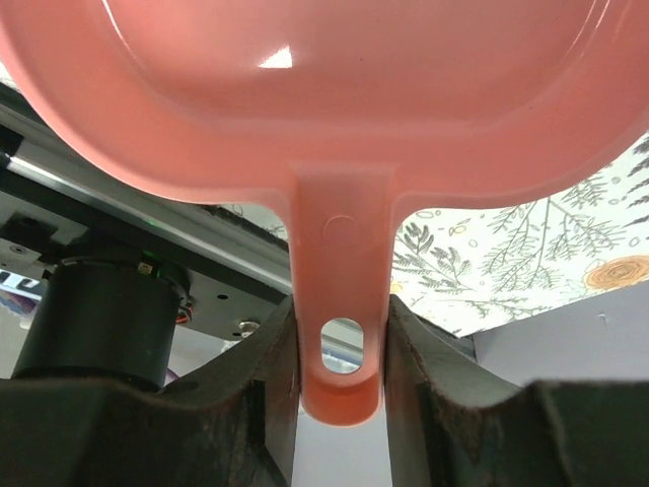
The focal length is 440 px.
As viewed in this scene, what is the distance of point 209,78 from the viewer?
0.120 meters

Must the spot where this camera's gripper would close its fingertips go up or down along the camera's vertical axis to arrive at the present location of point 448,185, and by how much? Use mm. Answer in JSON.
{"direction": "up", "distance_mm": 34}

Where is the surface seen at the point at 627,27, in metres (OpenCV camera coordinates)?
(0.067, -0.048, 0.094)

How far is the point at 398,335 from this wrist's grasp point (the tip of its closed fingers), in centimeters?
4.8

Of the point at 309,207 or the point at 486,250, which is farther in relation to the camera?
the point at 486,250

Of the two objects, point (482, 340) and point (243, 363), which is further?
point (482, 340)

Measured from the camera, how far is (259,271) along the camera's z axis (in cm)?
24.9

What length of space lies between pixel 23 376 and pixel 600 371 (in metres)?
0.378

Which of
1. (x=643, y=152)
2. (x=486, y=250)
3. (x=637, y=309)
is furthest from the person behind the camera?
(x=637, y=309)

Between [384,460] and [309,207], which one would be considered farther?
[384,460]

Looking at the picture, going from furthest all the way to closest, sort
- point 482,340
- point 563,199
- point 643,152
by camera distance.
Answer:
point 482,340, point 563,199, point 643,152

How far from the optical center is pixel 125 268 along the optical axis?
0.689ft

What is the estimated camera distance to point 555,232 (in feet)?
0.731

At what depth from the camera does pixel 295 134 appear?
0.118m

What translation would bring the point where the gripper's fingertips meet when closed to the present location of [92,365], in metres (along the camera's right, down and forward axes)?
(-0.102, 0.031, 0.036)

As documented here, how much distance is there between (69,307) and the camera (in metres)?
0.194

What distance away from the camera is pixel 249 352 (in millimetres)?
93

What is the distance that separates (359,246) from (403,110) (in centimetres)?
4.0

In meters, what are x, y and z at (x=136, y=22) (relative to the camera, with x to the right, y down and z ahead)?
(-0.047, -0.055, 0.112)

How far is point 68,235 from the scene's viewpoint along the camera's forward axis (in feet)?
0.681

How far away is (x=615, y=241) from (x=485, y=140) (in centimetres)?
16.7

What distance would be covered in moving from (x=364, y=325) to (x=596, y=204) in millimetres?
151

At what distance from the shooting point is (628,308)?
334 mm

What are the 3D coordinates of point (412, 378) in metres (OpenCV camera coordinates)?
(0.016, 0.024, 0.077)

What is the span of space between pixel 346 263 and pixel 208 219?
12.9 cm

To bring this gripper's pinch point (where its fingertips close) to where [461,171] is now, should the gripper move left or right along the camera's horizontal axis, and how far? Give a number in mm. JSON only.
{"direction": "right", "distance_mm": 28}

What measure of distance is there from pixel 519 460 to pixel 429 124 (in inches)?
3.81
